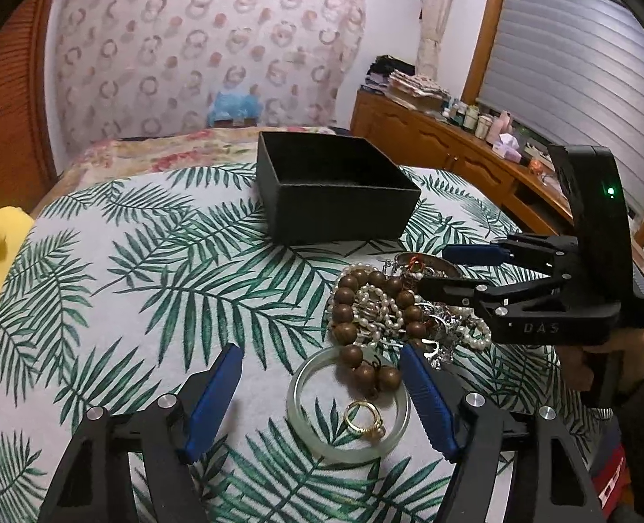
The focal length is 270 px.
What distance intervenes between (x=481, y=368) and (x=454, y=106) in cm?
194.7

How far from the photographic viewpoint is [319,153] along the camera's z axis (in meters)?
0.300

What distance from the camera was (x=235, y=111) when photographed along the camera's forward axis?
1.658m

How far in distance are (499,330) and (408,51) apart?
2.461 m

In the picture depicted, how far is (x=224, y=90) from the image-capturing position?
5.224 ft

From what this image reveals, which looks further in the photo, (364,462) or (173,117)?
(173,117)

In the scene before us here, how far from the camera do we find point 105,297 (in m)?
0.151

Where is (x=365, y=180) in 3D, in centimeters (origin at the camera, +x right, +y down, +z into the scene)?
(5.1, -9.8, 31.2)

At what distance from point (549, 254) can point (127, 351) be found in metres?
0.303

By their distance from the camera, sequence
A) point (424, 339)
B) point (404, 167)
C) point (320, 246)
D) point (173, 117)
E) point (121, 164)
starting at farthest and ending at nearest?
point (173, 117) → point (121, 164) → point (404, 167) → point (320, 246) → point (424, 339)

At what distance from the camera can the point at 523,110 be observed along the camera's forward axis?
115.7 cm

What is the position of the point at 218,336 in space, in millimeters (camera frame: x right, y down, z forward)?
(-64, 46, 154)

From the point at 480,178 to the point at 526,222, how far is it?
33.4 centimetres

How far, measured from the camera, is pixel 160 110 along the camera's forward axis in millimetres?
1466

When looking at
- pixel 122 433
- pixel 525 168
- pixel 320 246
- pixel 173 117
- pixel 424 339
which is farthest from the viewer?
pixel 173 117

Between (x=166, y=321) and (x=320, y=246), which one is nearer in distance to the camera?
(x=166, y=321)

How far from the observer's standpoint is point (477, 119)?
4.491 feet

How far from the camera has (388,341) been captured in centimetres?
17.5

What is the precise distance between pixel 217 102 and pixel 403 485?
214.5 cm

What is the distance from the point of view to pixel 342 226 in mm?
229

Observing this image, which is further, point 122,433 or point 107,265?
point 107,265

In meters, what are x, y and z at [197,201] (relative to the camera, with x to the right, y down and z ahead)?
(-0.126, -0.062, 0.251)

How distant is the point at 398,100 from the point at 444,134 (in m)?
0.520
